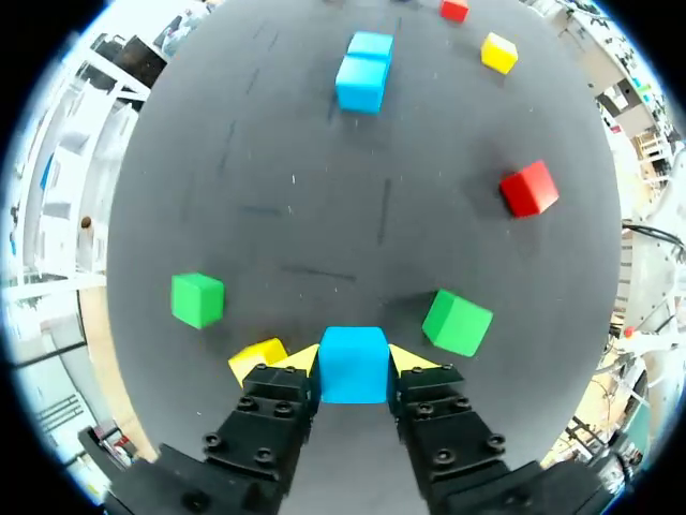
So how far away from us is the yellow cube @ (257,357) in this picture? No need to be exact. It's 12 cm away.
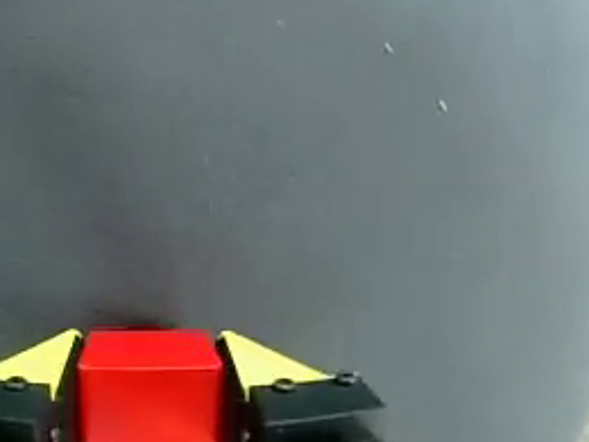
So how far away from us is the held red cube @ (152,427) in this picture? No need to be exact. It's 9 cm away.
